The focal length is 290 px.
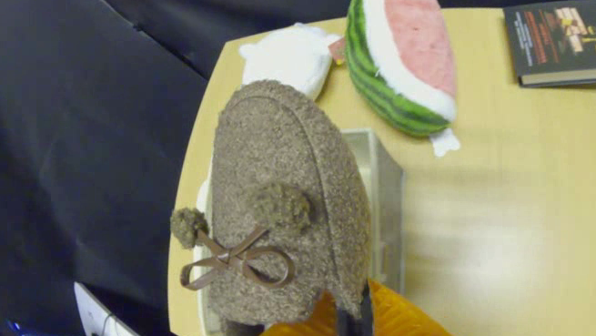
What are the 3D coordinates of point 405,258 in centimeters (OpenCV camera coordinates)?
(13.5, 13.9, 35.1)

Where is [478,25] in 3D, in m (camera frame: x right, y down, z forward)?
(0.310, -0.299, 0.396)

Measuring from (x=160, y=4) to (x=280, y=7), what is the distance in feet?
1.218

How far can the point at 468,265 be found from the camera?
1.005 feet

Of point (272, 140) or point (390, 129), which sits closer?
point (272, 140)

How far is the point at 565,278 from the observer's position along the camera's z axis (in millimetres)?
227

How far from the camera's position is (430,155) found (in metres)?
0.378

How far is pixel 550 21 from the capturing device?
0.882 ft

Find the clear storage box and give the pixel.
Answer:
[386, 188]

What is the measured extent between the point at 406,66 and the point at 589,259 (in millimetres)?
384

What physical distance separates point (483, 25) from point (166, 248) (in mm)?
1141

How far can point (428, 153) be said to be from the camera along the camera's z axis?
38.1cm

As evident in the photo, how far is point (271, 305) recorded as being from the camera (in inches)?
4.18

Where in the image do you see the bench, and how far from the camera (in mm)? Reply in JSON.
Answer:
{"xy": [575, 223], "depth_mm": 243}

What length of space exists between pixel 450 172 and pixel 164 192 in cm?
87.6

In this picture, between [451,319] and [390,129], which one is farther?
[390,129]

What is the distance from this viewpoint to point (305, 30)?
0.462 metres

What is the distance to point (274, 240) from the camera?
0.370ft
